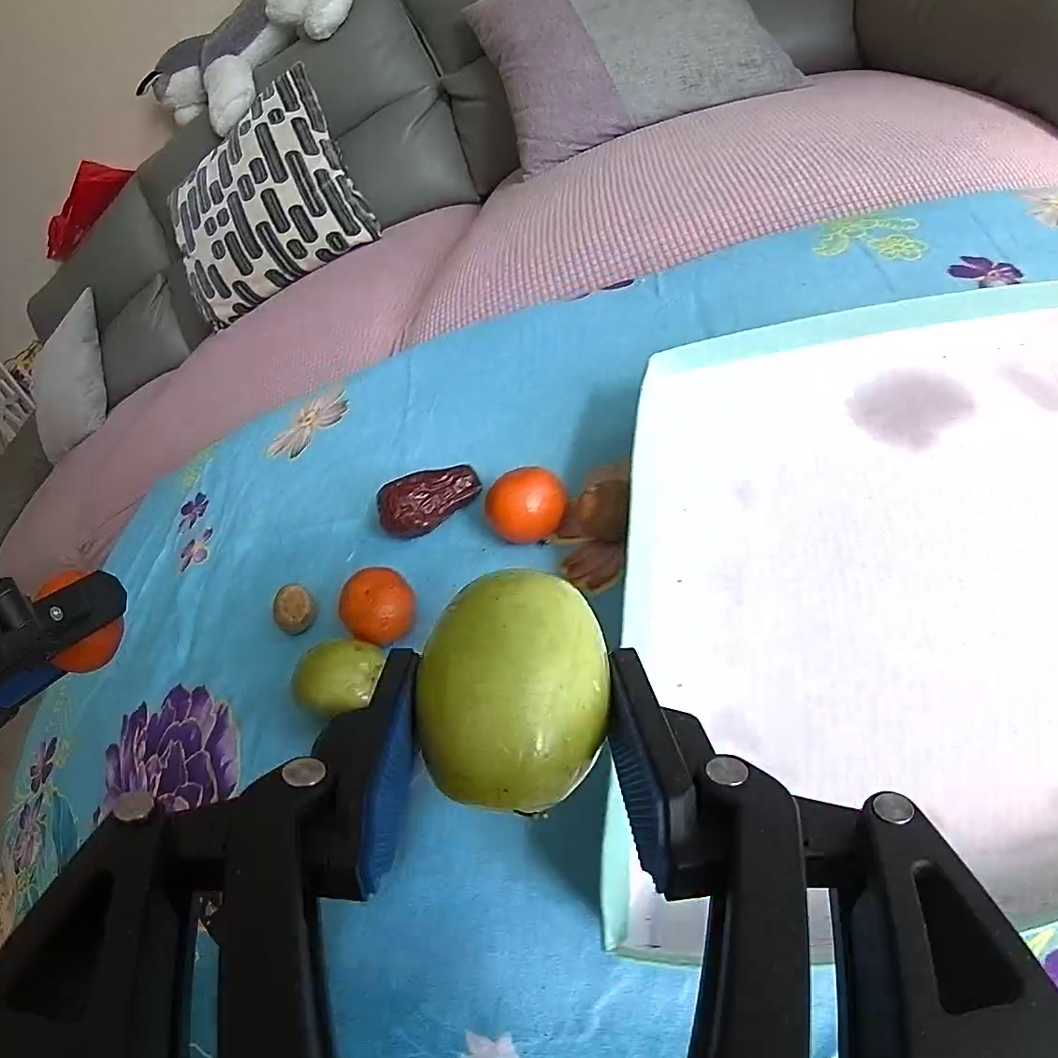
Viewed in portrait after a clockwise quarter-turn, does the shallow mint-edged white box at (922, 567) lie toward the bottom or top?
=> bottom
Rejecting the object shown higher in the frame, which of the green fruit at (511, 686) or the dark date would be chosen?
=> the green fruit
If I crop a thin strip at a time from the left side, which of the green fruit at (511, 686) or the small brown fruit at (296, 606) stays in the picture longer?
=> the green fruit
When painting this scene from back to front, would the green fruit at (511, 686) be painted before the dark date?
=> no
